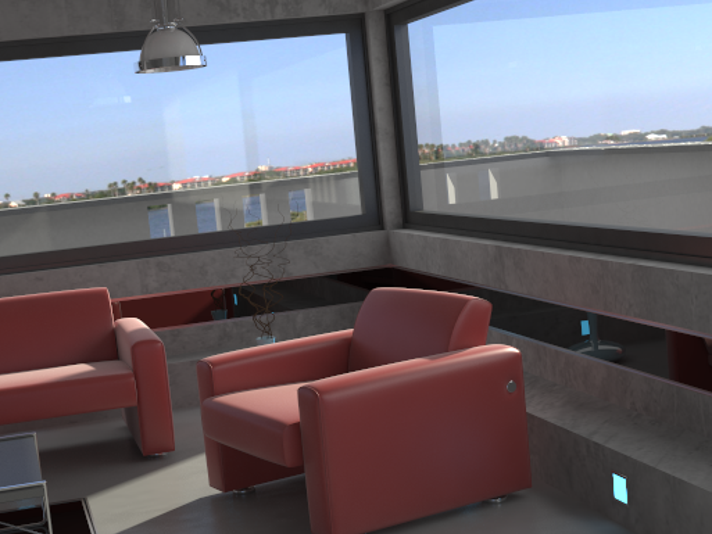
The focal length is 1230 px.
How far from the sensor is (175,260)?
8153 mm

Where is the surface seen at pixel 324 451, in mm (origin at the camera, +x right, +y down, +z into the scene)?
(-127, 728, 4839)

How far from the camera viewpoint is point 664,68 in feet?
17.6

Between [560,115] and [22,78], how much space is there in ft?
11.8

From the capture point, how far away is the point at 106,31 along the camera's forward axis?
26.0 ft

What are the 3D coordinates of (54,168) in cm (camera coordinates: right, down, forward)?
(-199, -65, 802)

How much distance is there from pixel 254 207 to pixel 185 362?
123 centimetres

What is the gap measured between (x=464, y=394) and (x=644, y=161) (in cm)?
137

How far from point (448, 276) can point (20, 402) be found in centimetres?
271

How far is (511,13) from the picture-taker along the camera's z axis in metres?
6.72

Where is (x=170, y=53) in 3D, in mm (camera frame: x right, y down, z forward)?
(-964, -1107, 6345)

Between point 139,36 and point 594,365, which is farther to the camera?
point 139,36

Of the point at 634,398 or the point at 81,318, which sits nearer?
the point at 634,398

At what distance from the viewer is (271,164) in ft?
27.7

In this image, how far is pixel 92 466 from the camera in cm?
657

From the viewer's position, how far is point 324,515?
488 cm

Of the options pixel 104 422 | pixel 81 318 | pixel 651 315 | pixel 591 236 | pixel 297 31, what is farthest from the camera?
pixel 297 31

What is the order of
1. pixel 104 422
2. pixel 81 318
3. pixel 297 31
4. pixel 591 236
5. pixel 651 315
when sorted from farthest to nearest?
pixel 297 31
pixel 104 422
pixel 81 318
pixel 591 236
pixel 651 315

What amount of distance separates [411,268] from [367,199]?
0.71m

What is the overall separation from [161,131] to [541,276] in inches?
122

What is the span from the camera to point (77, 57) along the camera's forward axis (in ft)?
26.3

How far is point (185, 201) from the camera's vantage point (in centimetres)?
829

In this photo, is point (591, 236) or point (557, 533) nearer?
point (557, 533)
